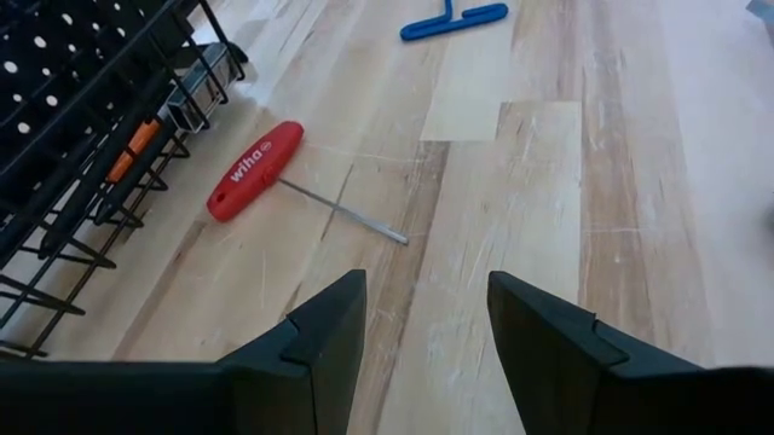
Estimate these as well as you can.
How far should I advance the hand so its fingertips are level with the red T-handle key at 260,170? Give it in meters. Looks like 0.133 m.
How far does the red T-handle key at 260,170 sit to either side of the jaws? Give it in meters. It's 0.089 m left.
